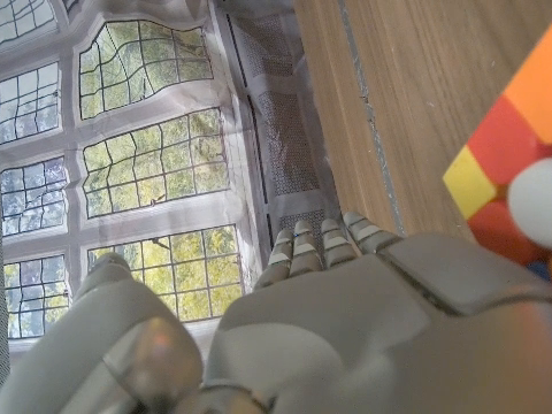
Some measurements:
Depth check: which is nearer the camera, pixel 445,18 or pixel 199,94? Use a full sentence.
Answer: Of pixel 199,94 and pixel 445,18, the one nearer the lens is pixel 445,18.
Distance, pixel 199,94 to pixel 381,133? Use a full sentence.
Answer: The distance from pixel 199,94 to pixel 381,133 is 389 millimetres.
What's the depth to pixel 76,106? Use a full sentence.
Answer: From the lens, pixel 76,106 is about 588 millimetres away.
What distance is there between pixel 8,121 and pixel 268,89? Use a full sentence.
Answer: Measured in 3D, the distance from pixel 8,121 to pixel 268,89 is 673 millimetres.
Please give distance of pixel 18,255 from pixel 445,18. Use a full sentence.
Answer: Taking depth into account, pixel 18,255 and pixel 445,18 are 855 millimetres apart.
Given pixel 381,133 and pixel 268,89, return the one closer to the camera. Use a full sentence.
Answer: The nearer to the camera, of pixel 381,133 and pixel 268,89, is pixel 381,133.
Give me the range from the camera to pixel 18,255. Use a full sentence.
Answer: By my estimate, pixel 18,255 is 573 millimetres from the camera.
